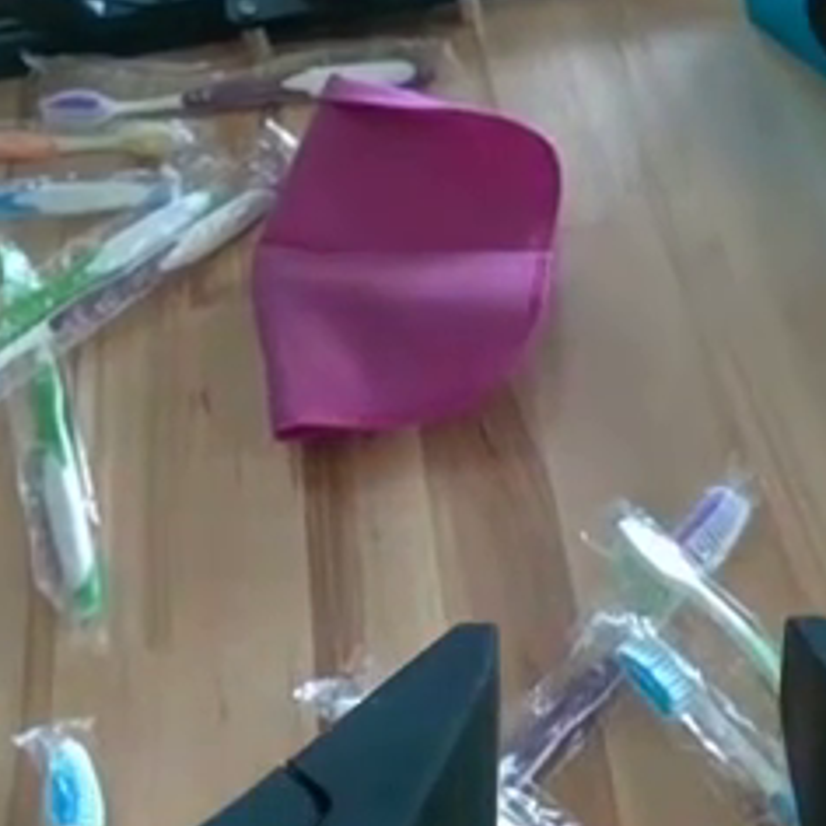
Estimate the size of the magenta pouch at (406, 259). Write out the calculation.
True size ≈ 11.9 cm
Edge pixels: (257, 259), (554, 259)
Size in pixels = 554 - 257 = 297 px
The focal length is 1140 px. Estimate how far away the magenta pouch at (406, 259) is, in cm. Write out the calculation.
Depth = focal length × true size / size in pixels = 1140 × 11.9 / 297 = 45.7 cm
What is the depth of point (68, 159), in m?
0.52
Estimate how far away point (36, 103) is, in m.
0.54
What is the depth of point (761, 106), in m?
0.51
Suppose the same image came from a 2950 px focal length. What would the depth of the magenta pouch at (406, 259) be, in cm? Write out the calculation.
Depth = focal length × true size / size in pixels = 2950 × 11.9 / 297 = 118.2 cm
